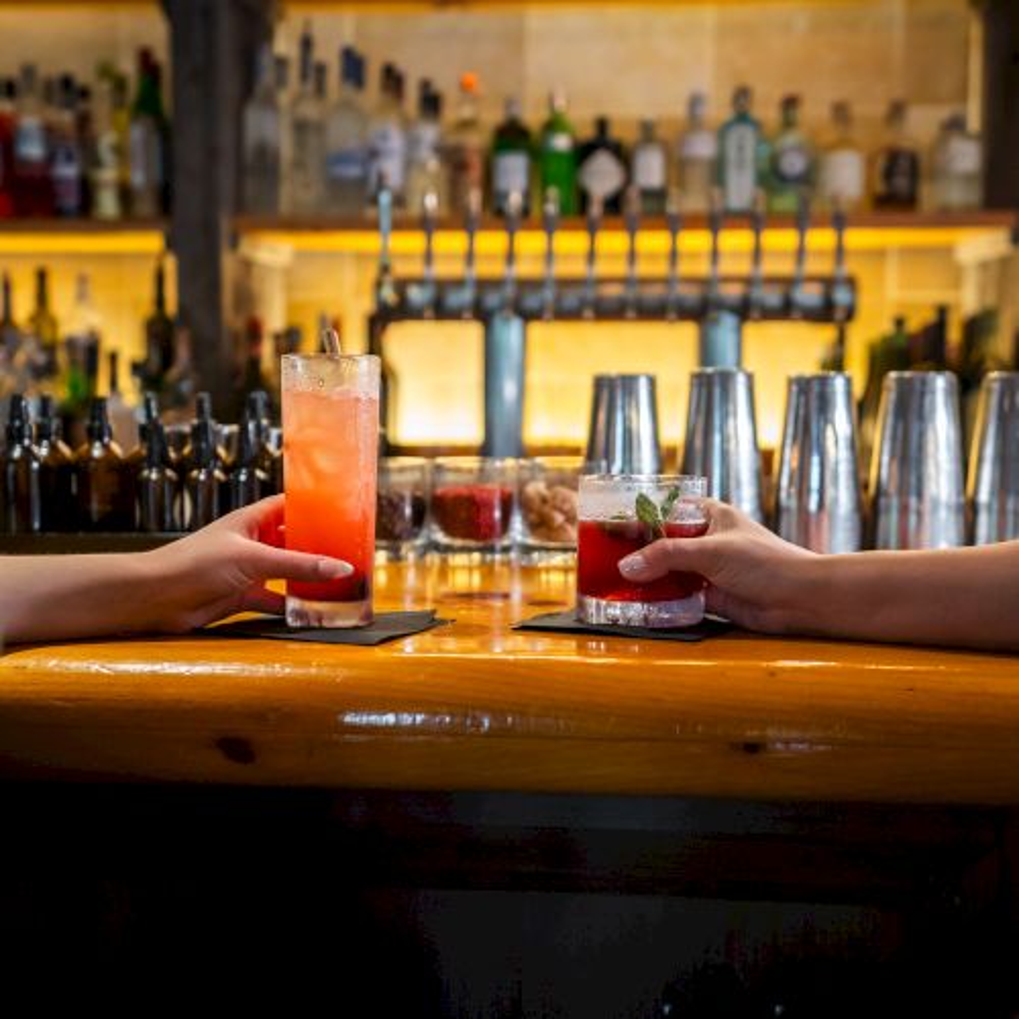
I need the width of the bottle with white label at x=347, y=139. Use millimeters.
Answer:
65 mm, roughly.
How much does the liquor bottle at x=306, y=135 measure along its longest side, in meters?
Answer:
It measures roughly 0.301 m.
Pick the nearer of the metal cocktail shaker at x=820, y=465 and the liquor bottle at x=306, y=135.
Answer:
The metal cocktail shaker is the nearer one.
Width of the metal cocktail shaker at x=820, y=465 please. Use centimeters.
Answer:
Close to 7.8 cm.
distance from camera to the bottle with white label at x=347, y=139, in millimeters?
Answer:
Roughly 3630 mm.
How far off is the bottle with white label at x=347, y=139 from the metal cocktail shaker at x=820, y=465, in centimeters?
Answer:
It comes to 156.8 cm.
